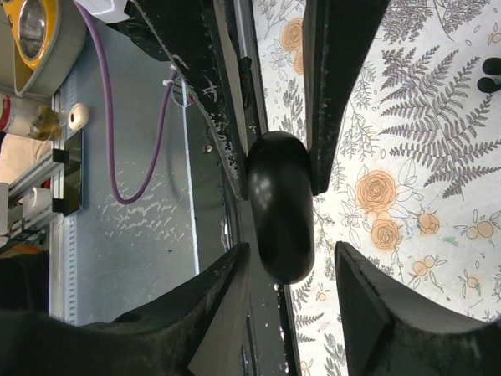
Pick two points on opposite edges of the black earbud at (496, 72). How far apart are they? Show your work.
Actual span ≈ 2.6 cm
Edges: (490, 93), (500, 59)
Apparent span = sqrt((500 - 490)^2 + (93 - 59)^2) = 35 px
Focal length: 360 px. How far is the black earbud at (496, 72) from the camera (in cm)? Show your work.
Distance from the camera = focal length * actual span / apparent span = 360 * 2.6 / 35 = 26.7 cm
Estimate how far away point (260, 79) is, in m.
0.445
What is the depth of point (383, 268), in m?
0.328
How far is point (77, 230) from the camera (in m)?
0.682
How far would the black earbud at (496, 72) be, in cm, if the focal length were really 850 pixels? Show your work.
Distance from the camera = focal length * actual span / apparent span = 850 * 2.6 / 35 = 63.1 cm
